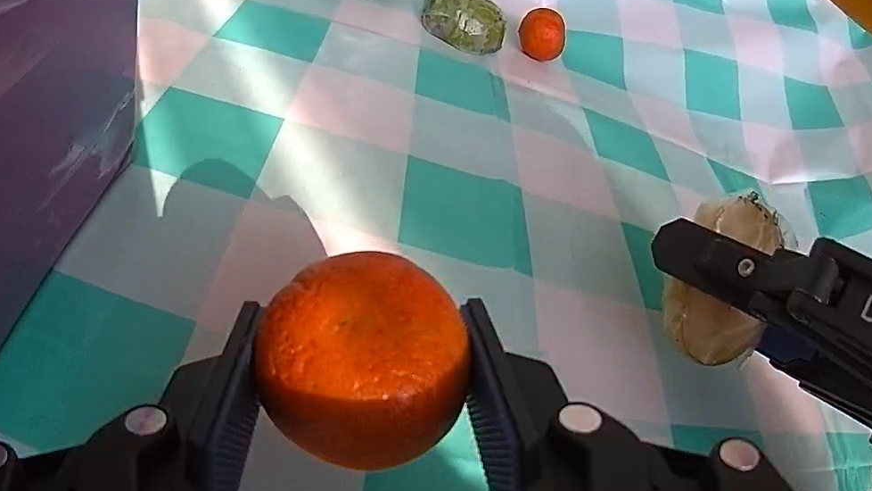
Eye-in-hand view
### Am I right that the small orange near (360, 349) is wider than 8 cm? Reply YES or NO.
NO

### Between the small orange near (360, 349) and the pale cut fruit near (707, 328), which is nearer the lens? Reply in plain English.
The small orange is the nearer one.

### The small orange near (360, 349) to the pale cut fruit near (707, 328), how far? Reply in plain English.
Around 13.1 cm.

